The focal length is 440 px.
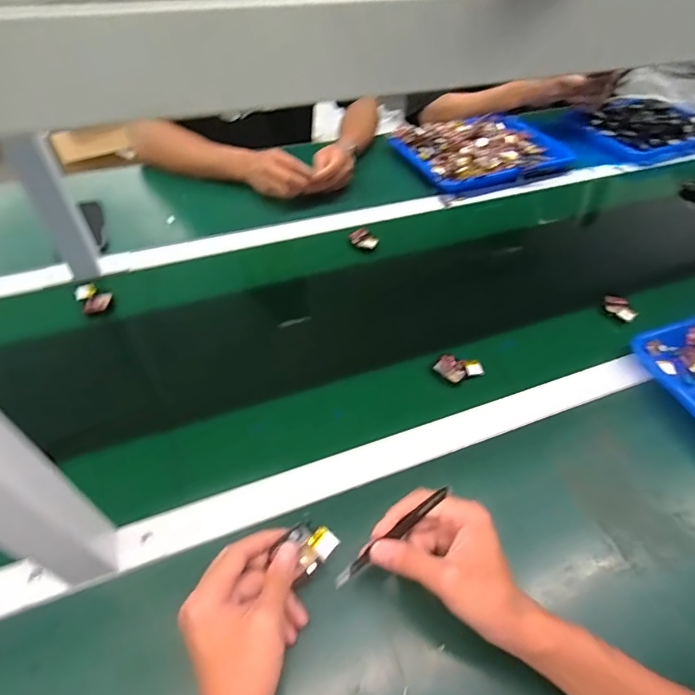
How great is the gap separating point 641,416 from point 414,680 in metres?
0.39

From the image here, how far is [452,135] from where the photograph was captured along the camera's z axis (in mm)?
921

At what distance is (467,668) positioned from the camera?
1.187 feet

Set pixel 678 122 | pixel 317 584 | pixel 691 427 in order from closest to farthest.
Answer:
pixel 317 584, pixel 691 427, pixel 678 122

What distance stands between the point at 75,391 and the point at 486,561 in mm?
704

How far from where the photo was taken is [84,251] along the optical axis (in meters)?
0.62

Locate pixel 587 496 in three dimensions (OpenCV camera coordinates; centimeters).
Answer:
(24.9, 15.5, 46.0)

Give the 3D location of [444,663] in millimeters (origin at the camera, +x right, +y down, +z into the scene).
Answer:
(80, 260, 365)

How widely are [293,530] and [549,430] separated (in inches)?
11.64

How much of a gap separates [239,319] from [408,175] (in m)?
0.45

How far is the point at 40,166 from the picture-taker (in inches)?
21.08

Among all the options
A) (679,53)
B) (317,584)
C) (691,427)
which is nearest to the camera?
(317,584)

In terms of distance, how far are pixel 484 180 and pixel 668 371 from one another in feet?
1.54

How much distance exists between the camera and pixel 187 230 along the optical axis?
3.035 ft

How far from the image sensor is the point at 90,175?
0.83 meters

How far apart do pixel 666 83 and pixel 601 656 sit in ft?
4.52

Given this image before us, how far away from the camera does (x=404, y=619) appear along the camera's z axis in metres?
0.38

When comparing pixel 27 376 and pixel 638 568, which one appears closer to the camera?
pixel 638 568

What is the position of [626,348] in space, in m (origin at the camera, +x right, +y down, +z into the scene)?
(0.375, 0.002, 0.595)

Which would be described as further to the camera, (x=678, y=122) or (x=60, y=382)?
(x=678, y=122)

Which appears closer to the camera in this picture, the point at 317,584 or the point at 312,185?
the point at 317,584

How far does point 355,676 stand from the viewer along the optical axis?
0.36m

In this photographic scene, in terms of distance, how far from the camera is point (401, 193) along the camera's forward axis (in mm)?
862
